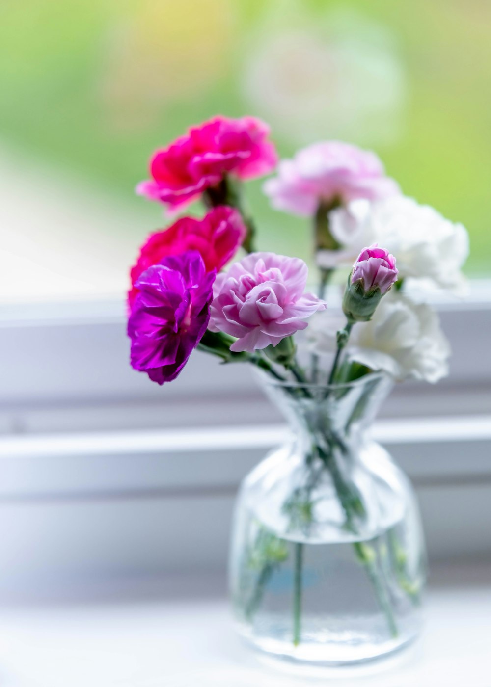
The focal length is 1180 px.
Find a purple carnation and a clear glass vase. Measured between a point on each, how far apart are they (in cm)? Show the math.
Purple carnation: pixel (169, 315), depth ~ 40.3 cm
Clear glass vase: pixel (329, 534), depth ~ 48.4 cm
Difference in the image plane ~ 10.6 cm
Depth difference = 48.4 - 40.3 = 8.1 cm
Straight-line distance = sqrt(difference in the image plane**2 + depth difference**2) = sqrt(10.6**2 + 8.1**2) = 13.3 cm
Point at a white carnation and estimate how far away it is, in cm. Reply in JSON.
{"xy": [403, 238], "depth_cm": 45.2}
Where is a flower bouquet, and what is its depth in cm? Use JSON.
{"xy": [309, 368], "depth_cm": 48.7}
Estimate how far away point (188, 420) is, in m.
0.600
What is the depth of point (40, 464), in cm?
55.7
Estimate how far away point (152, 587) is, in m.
0.557
